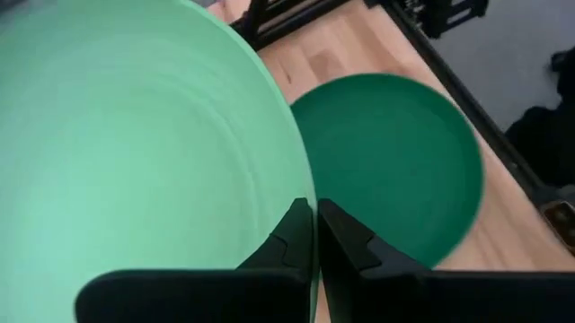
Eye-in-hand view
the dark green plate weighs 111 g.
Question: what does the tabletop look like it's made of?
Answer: it looks like it's made of wood.

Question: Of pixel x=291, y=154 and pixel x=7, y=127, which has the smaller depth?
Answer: pixel x=291, y=154

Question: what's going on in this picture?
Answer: a black gripper is holding the edge of a light green plate above a wooden table with a dark green plate on it.

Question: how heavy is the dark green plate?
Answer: the dark green plate weighs 111 g.

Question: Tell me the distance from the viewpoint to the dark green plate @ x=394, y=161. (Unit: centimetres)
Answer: about 35.3 cm

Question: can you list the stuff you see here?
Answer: two green plates, a table, black gripper fingers, a black frame

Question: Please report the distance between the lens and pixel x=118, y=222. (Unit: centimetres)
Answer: about 15.2 cm

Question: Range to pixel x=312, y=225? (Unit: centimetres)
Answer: about 8.5 cm

